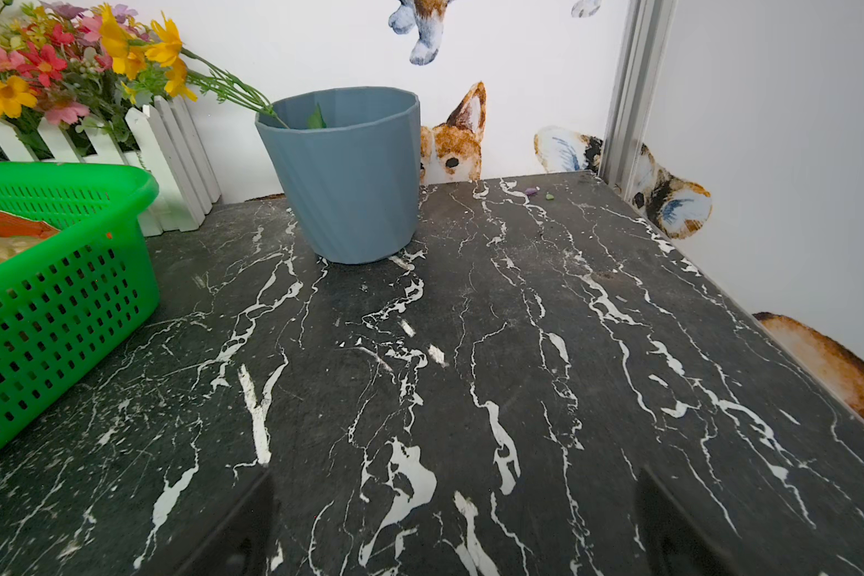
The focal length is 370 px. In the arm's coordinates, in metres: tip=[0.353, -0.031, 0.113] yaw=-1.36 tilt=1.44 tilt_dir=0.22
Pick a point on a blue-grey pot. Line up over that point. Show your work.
Blue-grey pot: at (349, 183)
Spot straight below the gripper: below the picture
Gap right in the picture ≈ -0.087 m
Gap up in the picture ≈ 0.223 m
Picture right, in the arm's axes = (cos(yaw), sin(yaw)) = (cos(-1.36), sin(-1.36)) = (0.209, -0.978)
Picture up, in the arm's axes = (-sin(yaw), cos(yaw)) = (0.978, 0.209)
Move = gap right · picture right + gap up · picture up = -0.087 · (0.209, -0.978) + 0.223 · (0.978, 0.209) = (0.200, 0.132) m
New position = tip + move = (0.353, -0.031) + (0.200, 0.132) = (0.553, 0.101) m
Distance to move = √(0.200² + 0.132²) = 0.240 m
Lined up to begin with (within 0.02 m)? 0.240 ≥ 0.02, so no
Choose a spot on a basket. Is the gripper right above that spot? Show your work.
Basket: at (29, 310)
Spot straight below the gripper: below the picture
Gap right in the picture ≈ -0.250 m
Gap up in the picture ≈ 0.112 m
Picture right, in the arm's axes = (cos(yaw), sin(yaw)) = (cos(-1.36), sin(-1.36)) = (0.209, -0.978)
Picture up, in the arm's axes = (-sin(yaw), cos(yaw)) = (0.978, 0.209)
Move = gap right · picture right + gap up · picture up = -0.250 · (0.209, -0.978) + 0.112 · (0.978, 0.209) = (0.057, 0.268) m
New position = tip + move = (0.353, -0.031) + (0.057, 0.268) = (0.410, 0.237) m
Distance to move = √(0.057² + 0.268²) = 0.274 m
Lined up (within 0.02 m)? 0.274 ≥ 0.02, so no
